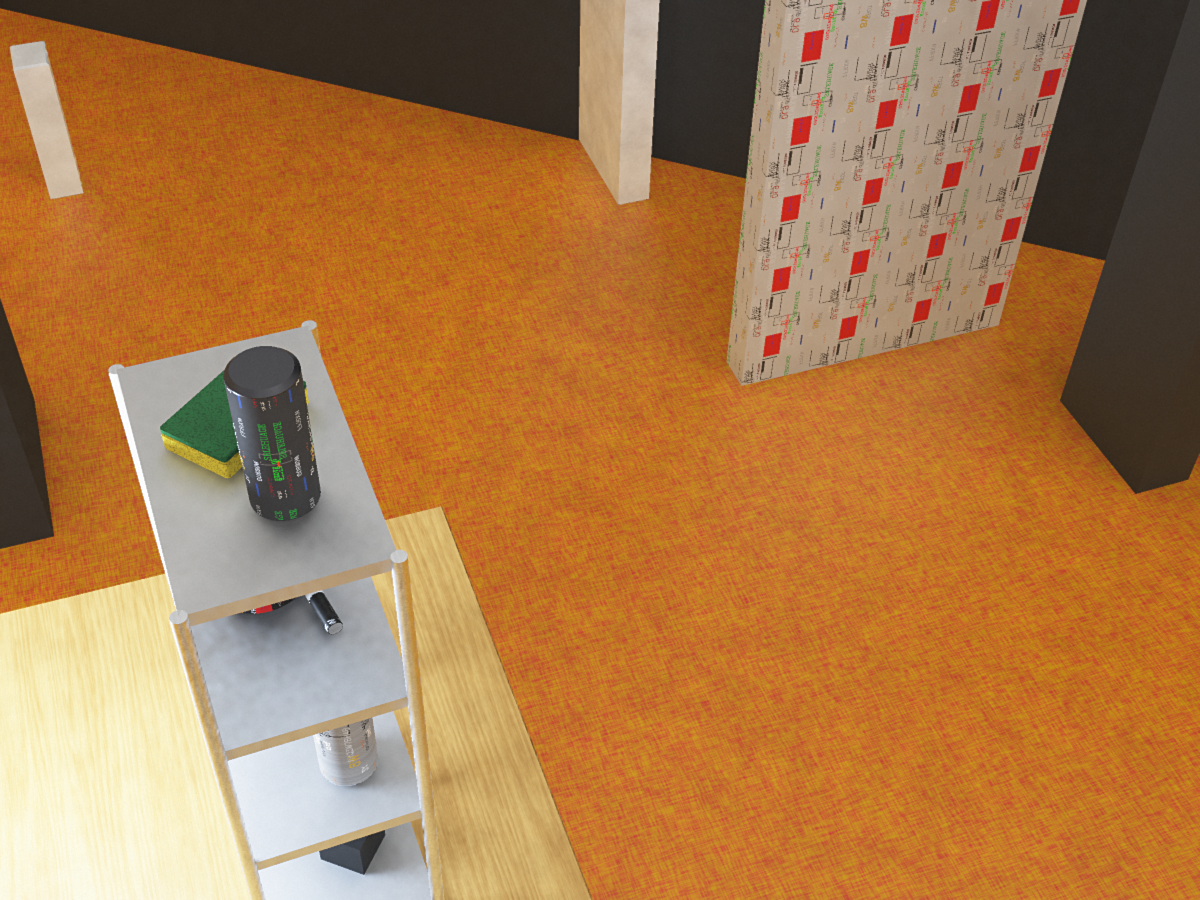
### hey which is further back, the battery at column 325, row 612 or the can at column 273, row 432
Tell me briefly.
The battery is further away.

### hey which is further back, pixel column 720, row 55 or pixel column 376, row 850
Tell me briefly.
Pixel column 720, row 55 is further away.

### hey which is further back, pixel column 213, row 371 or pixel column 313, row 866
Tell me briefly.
Pixel column 313, row 866 is further away.

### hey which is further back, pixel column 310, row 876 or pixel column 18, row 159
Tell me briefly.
Pixel column 18, row 159 is further away.

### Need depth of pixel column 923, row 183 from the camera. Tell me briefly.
Its depth is about 2.70 metres.

